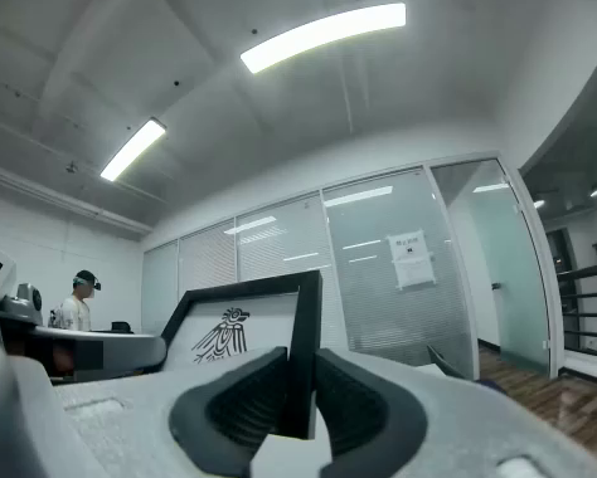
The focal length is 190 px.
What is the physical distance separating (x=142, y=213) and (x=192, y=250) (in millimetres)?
2118

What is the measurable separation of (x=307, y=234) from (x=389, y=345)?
132.3cm

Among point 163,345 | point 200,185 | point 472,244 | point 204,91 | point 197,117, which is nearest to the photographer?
point 163,345

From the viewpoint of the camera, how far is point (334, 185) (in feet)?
6.67

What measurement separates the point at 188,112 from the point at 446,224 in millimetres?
3378

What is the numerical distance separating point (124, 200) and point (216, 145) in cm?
228.4

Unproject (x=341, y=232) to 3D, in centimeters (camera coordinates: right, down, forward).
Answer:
(43.1, -7.2, 187.1)

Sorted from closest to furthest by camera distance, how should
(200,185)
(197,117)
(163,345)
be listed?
(163,345)
(197,117)
(200,185)

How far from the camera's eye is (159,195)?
3.29 meters

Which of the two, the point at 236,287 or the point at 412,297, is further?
the point at 412,297

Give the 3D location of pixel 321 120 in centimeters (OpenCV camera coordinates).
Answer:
(31.2, -161.4, 237.9)

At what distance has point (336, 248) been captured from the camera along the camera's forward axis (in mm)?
1843

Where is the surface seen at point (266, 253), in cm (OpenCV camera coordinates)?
(-35.7, 15.9, 209.6)

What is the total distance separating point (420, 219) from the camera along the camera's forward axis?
64.79 inches

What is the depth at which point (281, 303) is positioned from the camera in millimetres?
141

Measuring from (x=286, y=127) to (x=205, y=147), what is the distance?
1315mm

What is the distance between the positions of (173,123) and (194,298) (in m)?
3.23

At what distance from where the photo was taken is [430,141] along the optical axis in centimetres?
180.6

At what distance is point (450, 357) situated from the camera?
121.0cm

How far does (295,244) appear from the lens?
6.583 feet

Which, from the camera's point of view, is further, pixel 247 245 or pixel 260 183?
pixel 260 183

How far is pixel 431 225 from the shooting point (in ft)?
5.23

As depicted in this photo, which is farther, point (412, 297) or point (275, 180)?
point (275, 180)
